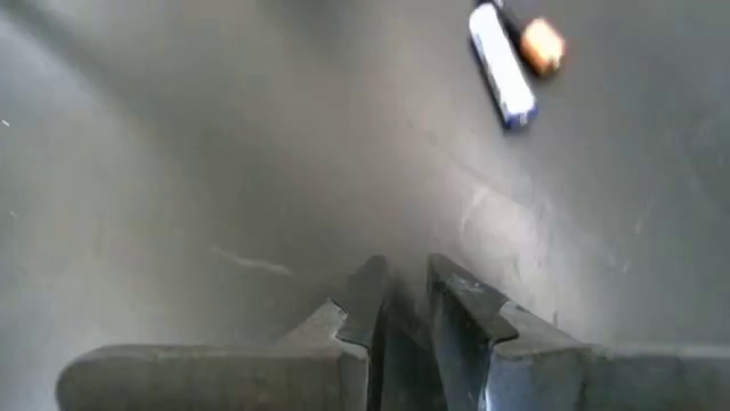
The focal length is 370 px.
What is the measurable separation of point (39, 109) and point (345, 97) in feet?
0.50

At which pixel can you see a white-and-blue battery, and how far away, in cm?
(500, 48), 12.4 cm

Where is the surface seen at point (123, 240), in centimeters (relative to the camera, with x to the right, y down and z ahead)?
(-9.7, 1.3, 14.5)

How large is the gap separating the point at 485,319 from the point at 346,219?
0.231ft

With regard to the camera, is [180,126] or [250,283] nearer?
[250,283]

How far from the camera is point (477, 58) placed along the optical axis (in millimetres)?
135

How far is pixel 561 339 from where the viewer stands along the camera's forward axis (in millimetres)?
60

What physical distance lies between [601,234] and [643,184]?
2.1 centimetres

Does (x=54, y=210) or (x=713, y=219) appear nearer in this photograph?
(x=713, y=219)

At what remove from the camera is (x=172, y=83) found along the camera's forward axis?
0.535 feet

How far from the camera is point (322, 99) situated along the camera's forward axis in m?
0.14

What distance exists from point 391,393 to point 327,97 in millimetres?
107

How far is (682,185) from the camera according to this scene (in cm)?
11.0

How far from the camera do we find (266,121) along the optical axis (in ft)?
0.48

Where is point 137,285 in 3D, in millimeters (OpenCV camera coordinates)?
(-87, 29, 138)

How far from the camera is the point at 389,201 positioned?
0.419 ft

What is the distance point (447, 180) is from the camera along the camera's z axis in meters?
0.13

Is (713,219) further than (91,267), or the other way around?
(91,267)
